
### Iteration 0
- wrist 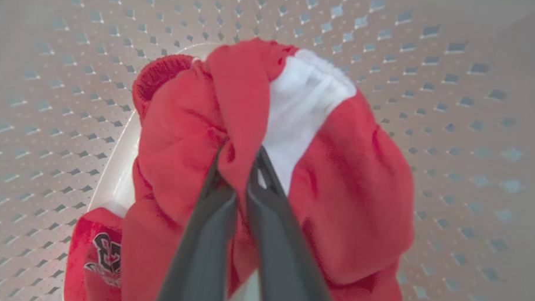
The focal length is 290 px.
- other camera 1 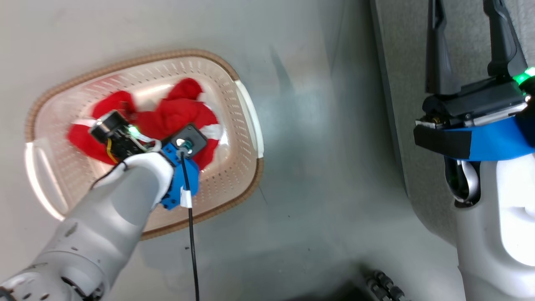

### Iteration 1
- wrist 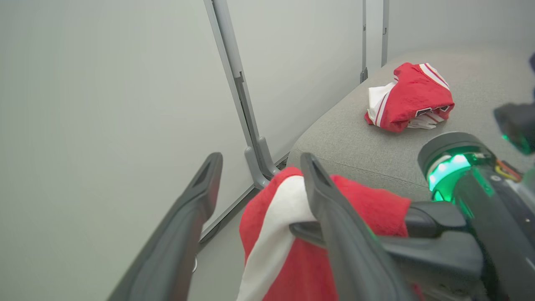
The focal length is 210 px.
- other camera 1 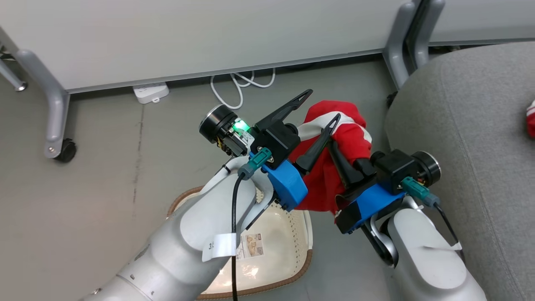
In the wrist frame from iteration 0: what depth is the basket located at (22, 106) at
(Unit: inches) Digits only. 5.1
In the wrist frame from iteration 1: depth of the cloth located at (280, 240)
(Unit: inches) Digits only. 4.4
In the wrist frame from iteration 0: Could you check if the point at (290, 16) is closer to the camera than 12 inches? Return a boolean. true
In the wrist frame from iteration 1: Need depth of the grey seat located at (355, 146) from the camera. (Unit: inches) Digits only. 17.1
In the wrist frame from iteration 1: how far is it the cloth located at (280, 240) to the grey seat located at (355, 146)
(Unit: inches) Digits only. 14.7
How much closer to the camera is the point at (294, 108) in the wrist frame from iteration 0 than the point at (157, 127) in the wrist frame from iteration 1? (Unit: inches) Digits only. 16.4
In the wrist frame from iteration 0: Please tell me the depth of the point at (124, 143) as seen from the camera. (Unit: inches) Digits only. 8.3
